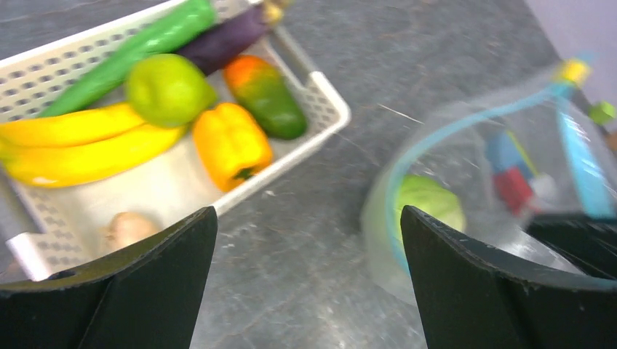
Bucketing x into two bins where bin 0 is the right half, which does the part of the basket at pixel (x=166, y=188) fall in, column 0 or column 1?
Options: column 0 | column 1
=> column 1
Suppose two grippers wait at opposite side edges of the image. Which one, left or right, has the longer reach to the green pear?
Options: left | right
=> right
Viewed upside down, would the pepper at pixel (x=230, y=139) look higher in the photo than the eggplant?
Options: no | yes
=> yes
